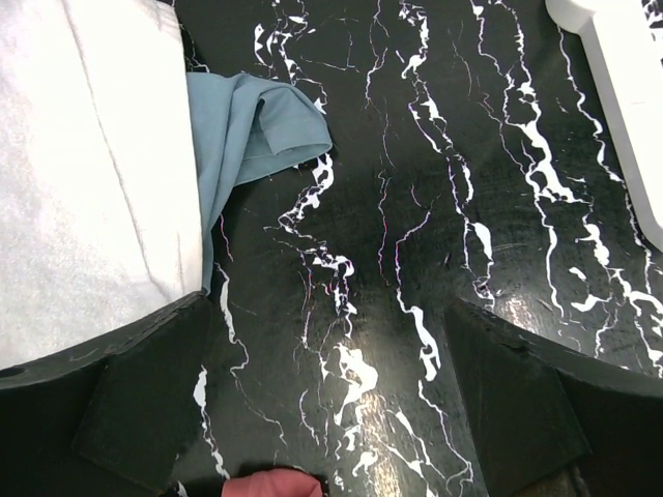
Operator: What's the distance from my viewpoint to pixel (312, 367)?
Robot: Approximately 29.8 cm.
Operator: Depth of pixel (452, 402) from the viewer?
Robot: About 27.7 cm.
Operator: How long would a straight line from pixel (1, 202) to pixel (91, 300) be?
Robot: Just about 7.5 cm.
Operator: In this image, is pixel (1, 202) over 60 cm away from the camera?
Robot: no
